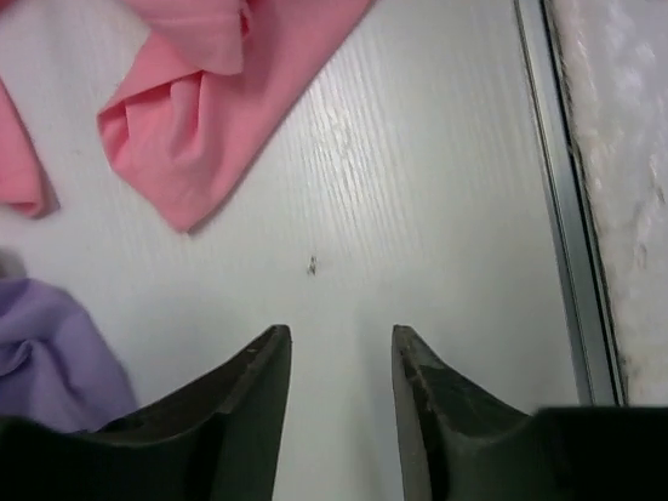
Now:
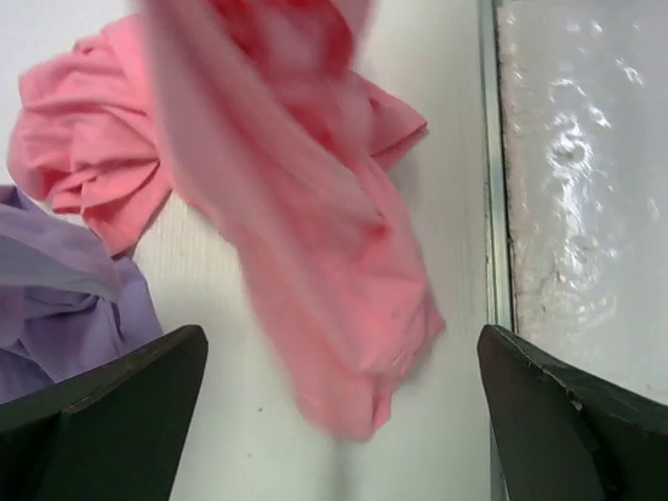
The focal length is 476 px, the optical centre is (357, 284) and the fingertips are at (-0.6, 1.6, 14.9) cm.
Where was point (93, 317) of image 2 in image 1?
[34, 372]
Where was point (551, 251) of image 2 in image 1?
[643, 158]
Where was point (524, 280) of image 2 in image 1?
[608, 212]
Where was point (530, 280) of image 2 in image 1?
[617, 210]
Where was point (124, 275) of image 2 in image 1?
[54, 313]
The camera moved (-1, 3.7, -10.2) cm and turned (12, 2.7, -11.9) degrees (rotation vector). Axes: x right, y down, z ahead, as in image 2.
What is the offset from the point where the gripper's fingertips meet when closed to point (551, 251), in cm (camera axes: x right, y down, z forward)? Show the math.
Match in image 1: (643, 158)
Lens distortion: small
Corrected for the turn = (643, 158) rotated by (-12, -2.7, 11.9) degrees = (617, 318)
Shift in y = 318 − 251 = 67 px
Pixels from centre = 318 − 284 = 34 px
Depth = (focal length × move down − pixels from centre × move ahead) / shift = (476 × 3.7 − 34 × (-10.2)) / 67 = (1761.2 − (-346.8)) / 67 = 2108 / 67 = 31.5 cm
Right of the camera = (x − centre x) × depth / focal length = (551 − 357) × 31.5 / 476 = 12.8 cm
Down from the camera = (y − centre y) × depth / focal length = (251 − 284) × 31.5 / 476 = -2.2 cm
Offset = (right, down, depth) − fingertips = (12.8, -2.2, 31.5) − (-0.6, 1.6, 14.9) = (13.4, -3.8, 16.6) cm
Between the fingers? no
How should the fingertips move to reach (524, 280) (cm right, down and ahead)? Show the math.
Match in image 1: (608, 212)
Lens distortion: small
Corrected for the turn = (608, 212) rotated by (-12, -2.7, 11.9) degrees = (579, 362)
Shift in y = 362 − 280 = 82 px
Pixels from centre = 362 − 284 = 78 px
Depth = (focal length × move down − pixels from centre × move ahead) / shift = (476 × 3.7 − 78 × (-10.2)) / 82 = (1761.2 − (-795.6)) / 82 = 2556.8 / 82 = 31.2 cm
Right of the camera = (x − centre x) × depth / focal length = (524 − 357) × 31.2 / 476 = 10.9 cm
Down from the camera = (y − centre y) × depth / focal length = (280 − 284) × 31.2 / 476 = -0.3 cm
Offset = (right, down, depth) − fingertips = (10.9, -0.3, 31.2) − (-0.6, 1.6, 14.9) = (11.5, -1.9, 16.3) cm
Between the fingers? no
